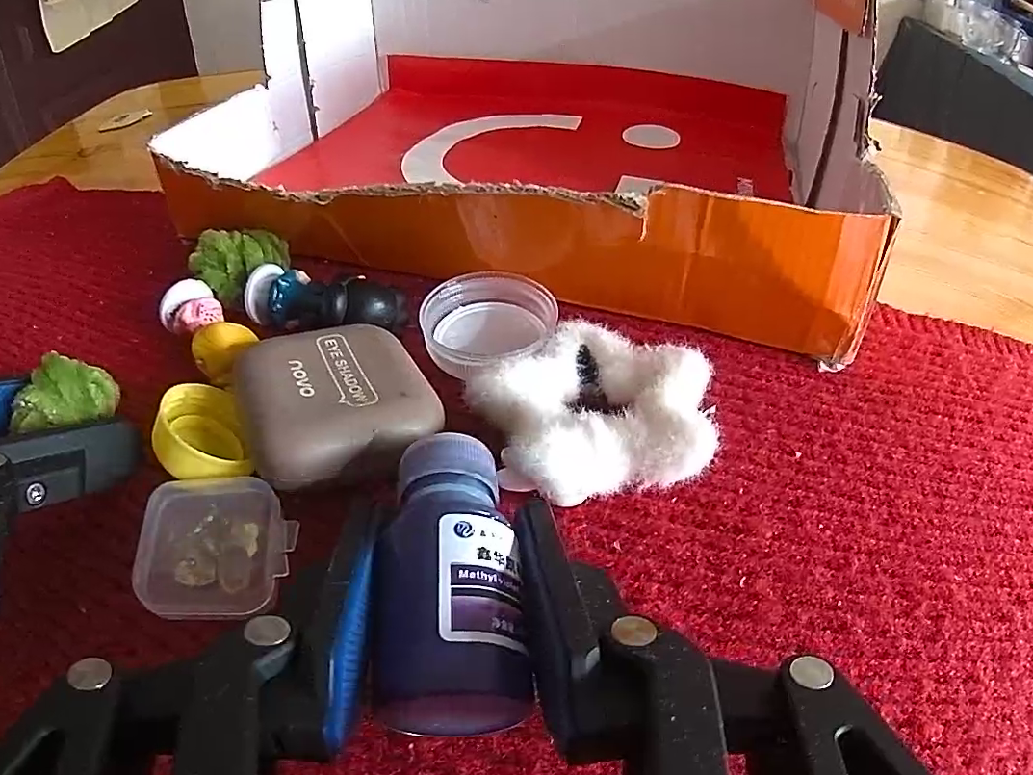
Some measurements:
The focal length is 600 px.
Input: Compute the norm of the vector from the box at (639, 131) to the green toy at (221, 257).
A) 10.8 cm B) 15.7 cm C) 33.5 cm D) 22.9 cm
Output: D
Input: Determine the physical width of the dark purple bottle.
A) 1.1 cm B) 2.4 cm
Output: B
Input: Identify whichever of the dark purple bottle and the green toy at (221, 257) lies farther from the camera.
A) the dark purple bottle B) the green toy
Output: B
